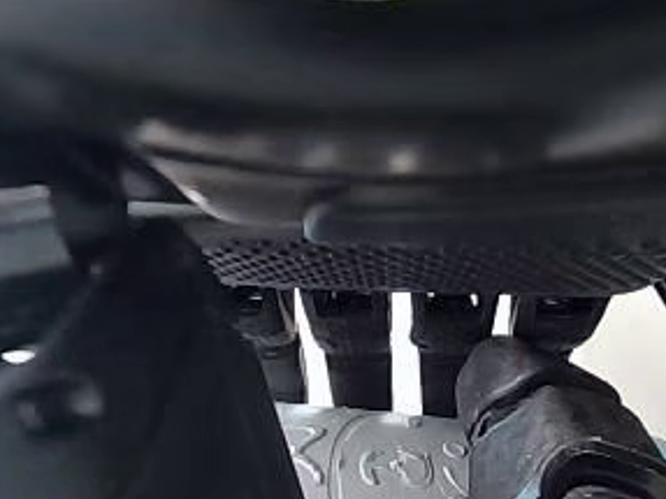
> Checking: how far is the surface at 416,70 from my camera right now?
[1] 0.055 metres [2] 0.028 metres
1
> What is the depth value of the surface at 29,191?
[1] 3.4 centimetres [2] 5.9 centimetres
2
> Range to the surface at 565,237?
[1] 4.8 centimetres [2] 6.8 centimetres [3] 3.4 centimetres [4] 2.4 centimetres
2
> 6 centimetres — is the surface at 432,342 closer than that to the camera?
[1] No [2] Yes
1
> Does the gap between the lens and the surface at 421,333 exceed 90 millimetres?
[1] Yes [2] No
1
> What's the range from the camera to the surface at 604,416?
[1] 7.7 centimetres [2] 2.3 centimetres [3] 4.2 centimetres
1
